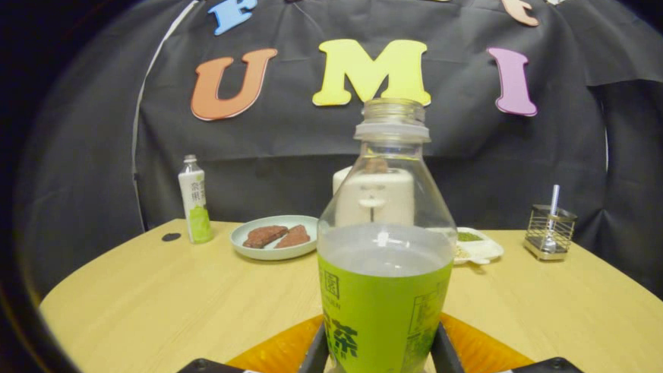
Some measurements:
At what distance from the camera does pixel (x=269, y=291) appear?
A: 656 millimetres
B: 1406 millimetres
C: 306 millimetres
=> C
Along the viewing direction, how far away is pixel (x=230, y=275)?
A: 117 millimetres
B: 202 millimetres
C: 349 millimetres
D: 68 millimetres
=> C
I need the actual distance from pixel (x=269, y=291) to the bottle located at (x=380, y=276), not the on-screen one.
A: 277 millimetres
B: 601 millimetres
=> A
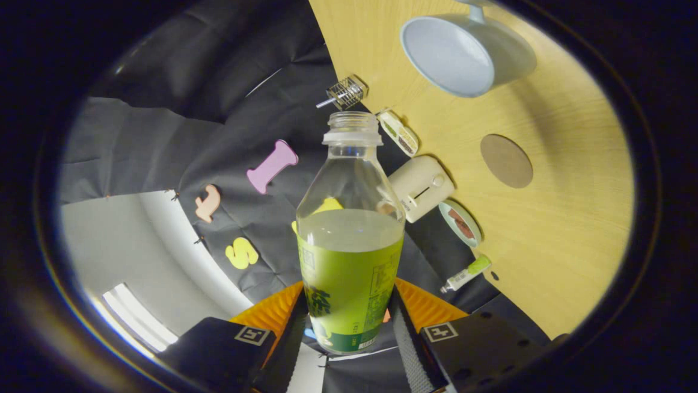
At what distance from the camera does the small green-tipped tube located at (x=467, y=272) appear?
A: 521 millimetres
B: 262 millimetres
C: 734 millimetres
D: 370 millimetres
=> A
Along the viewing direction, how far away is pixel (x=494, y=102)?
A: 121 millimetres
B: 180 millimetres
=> B
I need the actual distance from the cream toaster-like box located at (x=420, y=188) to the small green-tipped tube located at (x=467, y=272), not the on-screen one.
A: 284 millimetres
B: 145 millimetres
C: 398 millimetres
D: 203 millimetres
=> C
